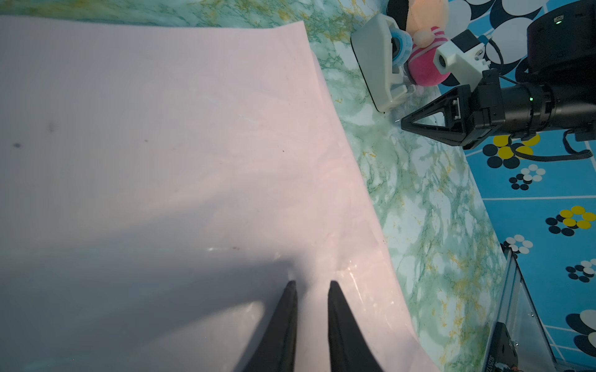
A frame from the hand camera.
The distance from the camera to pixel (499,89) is 23.0cm.
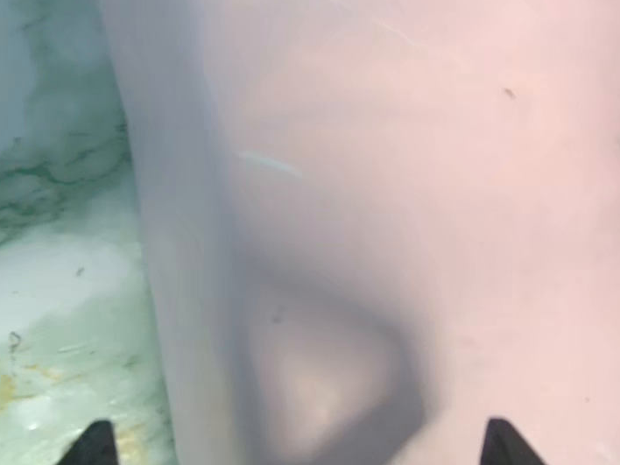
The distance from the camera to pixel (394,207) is 9.9cm.
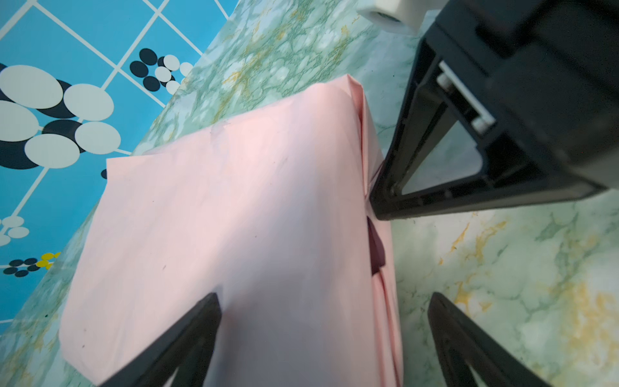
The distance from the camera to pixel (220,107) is 29.9cm.
